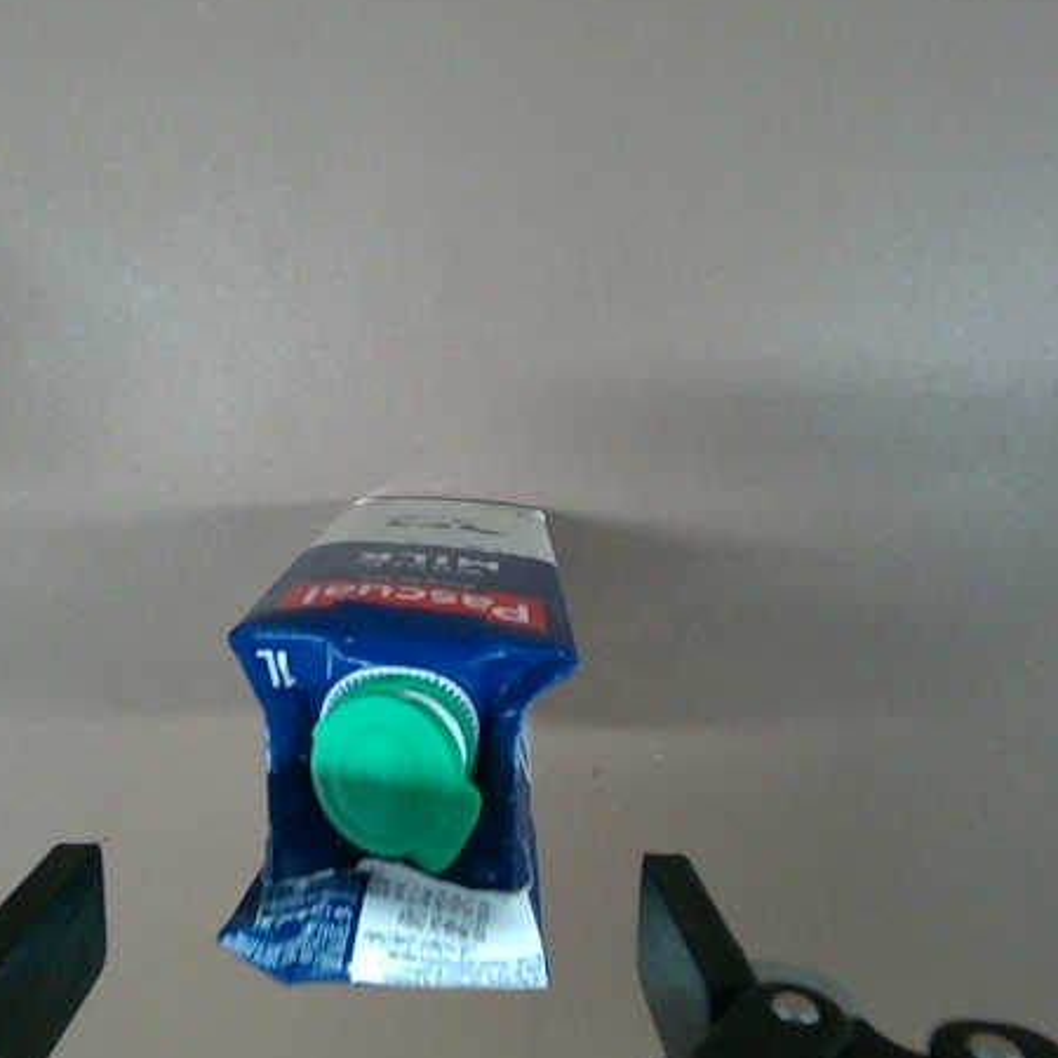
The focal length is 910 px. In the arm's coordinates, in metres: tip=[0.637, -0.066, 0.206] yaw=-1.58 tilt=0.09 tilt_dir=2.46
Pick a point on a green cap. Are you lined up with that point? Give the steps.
Green cap: pixel (400, 730)
Spot straight below the gripper: (381, 865)
Offset right in the picture ≈ 0.006 m
Offset up in the picture ≈ 0.030 m
Picture right, in the arm's axes = (cos(yaw), sin(yaw)) = (cos(-1.58), sin(-1.58)) = (-0.009, -1.000)
Picture up, in the arm's axes = (-sin(yaw), cos(yaw)) = (1.000, -0.009)
Move = offset right * picture right + offset up * picture up = 0.006 * (-0.009, -1.000) + 0.030 * (1.000, -0.009) = (0.030, -0.006) m
Goal = tip + move = (0.637, -0.066) + (0.030, -0.006) = (0.667, -0.072) m
Distance to move = sqrt(0.030^2 + (-0.006)^2) = 0.031 m
Lined up (within 0.02 m)? 0.031 >= 0.02, so no
